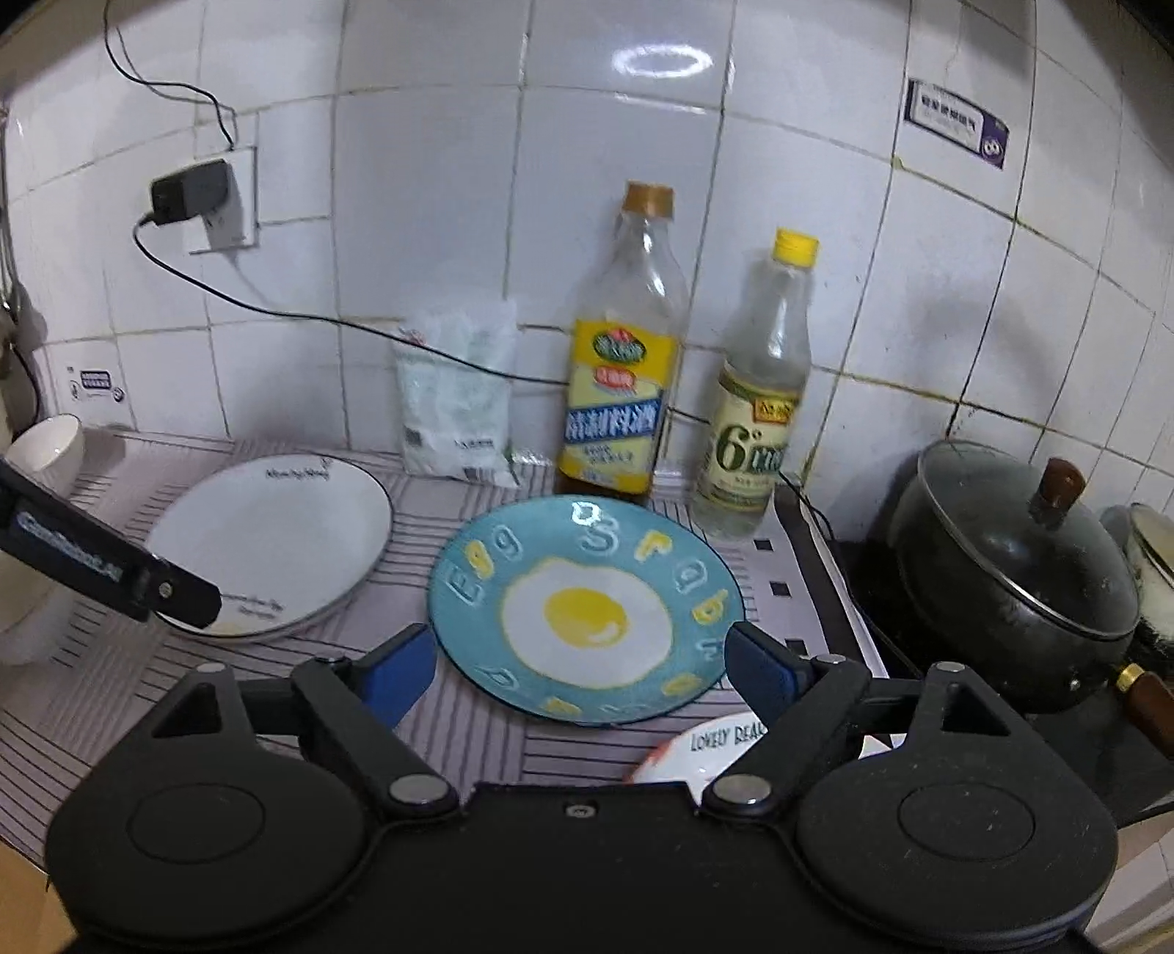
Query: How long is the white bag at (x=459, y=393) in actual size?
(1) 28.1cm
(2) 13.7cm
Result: (2)
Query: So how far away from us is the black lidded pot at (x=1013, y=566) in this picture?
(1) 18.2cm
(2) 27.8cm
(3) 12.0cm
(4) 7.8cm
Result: (2)
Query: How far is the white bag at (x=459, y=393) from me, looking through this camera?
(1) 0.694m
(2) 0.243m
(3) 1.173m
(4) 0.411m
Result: (4)
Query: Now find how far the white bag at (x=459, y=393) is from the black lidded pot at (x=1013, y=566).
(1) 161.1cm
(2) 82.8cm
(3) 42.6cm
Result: (3)
